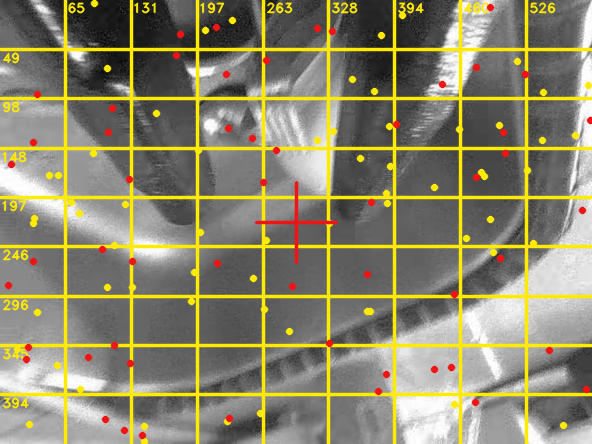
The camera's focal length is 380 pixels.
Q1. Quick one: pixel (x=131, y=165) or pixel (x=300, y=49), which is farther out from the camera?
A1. pixel (x=300, y=49)

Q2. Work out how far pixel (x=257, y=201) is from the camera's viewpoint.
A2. 13.4 inches

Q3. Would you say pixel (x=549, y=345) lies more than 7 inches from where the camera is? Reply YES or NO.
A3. YES

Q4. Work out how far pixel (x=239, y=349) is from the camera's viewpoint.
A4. 12.0 inches

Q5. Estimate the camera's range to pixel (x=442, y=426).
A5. 17.8 inches

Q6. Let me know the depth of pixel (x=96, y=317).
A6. 11.0 inches

